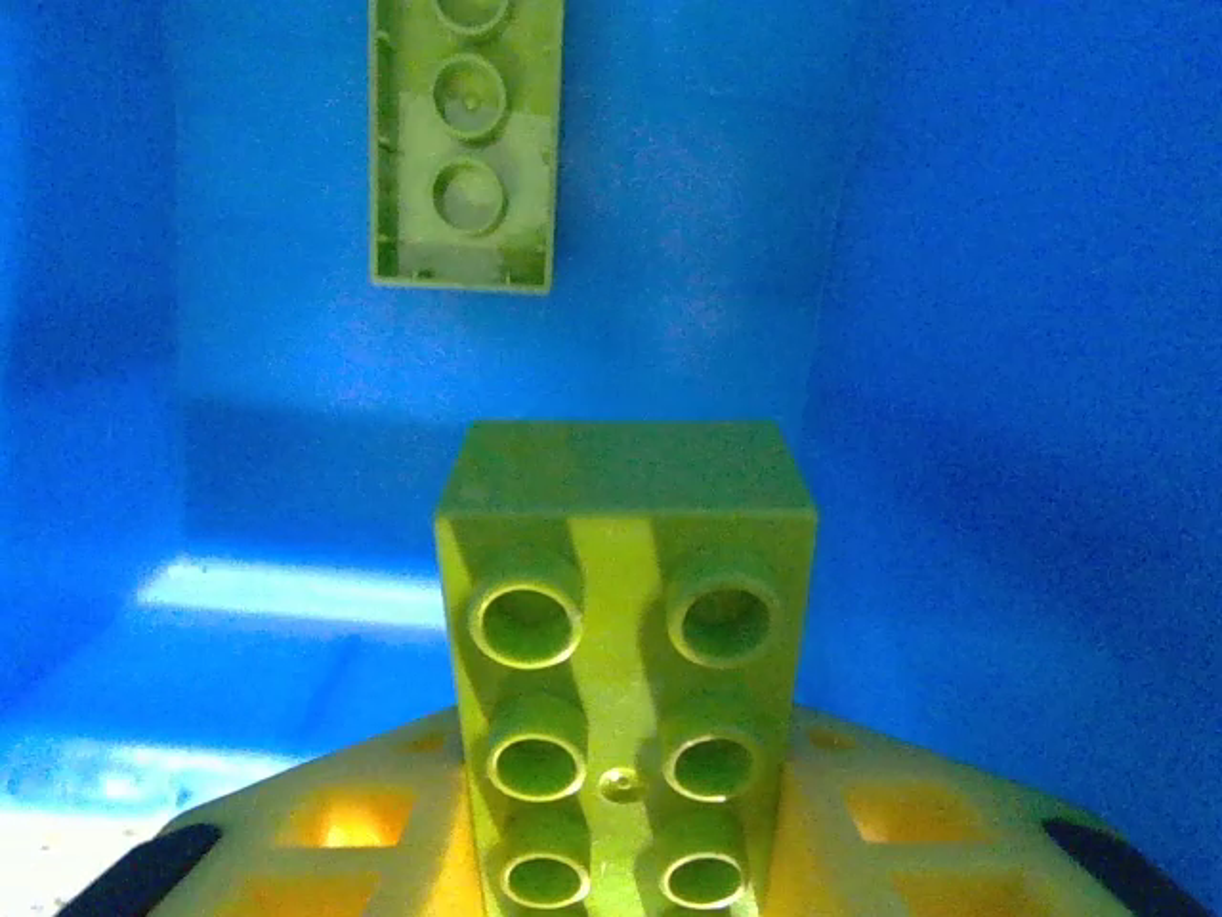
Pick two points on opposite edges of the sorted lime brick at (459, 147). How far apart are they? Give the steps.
Physical span: about 3.2 cm
Edges: (373, 147), (558, 147)
Span in pixels = 558 - 373 = 185 px
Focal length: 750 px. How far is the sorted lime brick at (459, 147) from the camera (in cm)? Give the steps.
Distance = focal length * physical span / span in pixels = 750 * 3.2 / 185 = 13.0 cm
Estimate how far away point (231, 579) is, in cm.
15.5
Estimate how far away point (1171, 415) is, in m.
0.063
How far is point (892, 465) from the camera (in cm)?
11.3
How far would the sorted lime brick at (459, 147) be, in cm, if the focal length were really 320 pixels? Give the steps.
Distance = focal length * physical span / span in pixels = 320 * 3.2 / 185 = 5.5 cm
